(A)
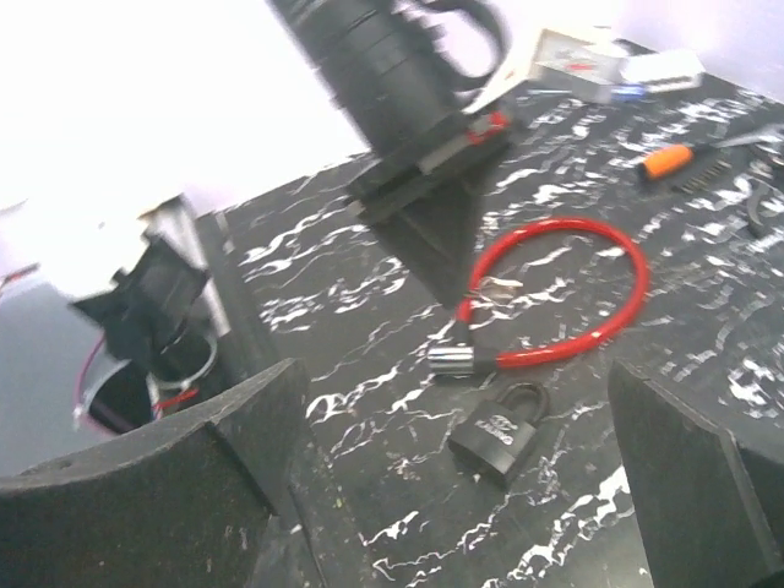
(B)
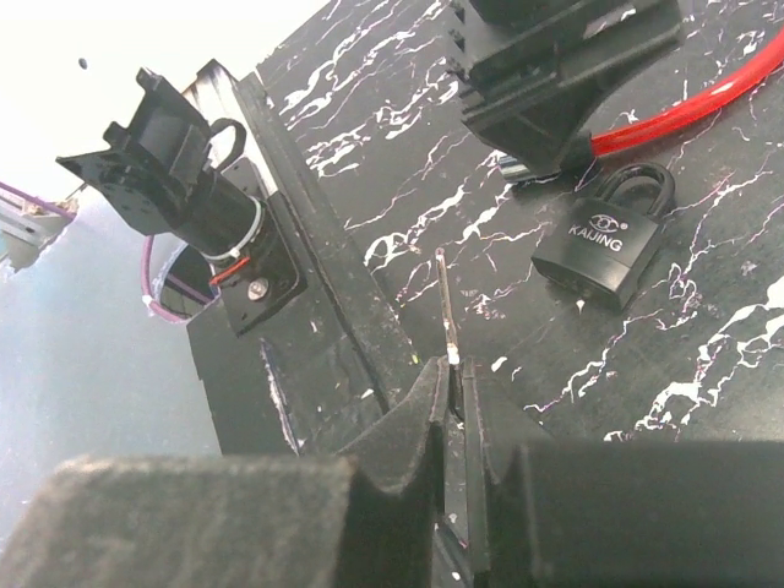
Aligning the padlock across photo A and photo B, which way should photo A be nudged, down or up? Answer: Up
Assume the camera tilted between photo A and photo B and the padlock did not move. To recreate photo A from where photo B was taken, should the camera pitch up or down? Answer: Up
